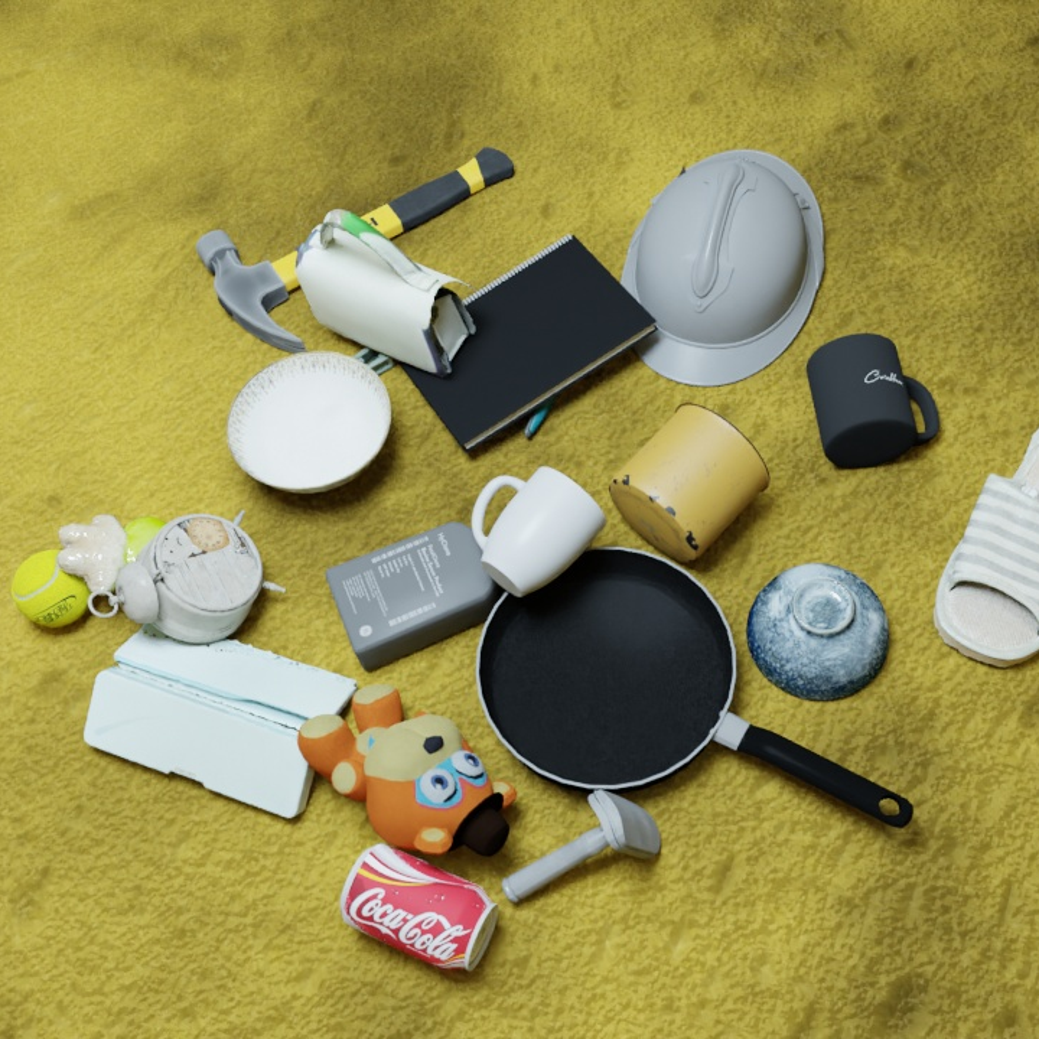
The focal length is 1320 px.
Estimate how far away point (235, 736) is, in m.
1.042
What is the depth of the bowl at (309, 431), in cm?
117.9
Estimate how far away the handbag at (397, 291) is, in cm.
115.7
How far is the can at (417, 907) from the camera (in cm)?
97.2
